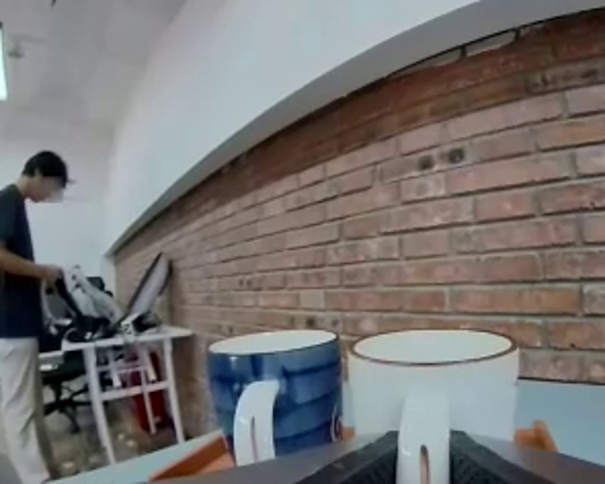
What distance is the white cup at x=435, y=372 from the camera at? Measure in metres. 0.098
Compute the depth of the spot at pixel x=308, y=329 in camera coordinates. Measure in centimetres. 85.9
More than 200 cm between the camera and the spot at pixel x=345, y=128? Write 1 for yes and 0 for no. 0
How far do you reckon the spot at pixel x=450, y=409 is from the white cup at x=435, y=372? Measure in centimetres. 1.5
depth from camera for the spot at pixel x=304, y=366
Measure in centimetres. 15.1
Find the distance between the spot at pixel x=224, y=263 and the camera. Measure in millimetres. 1296
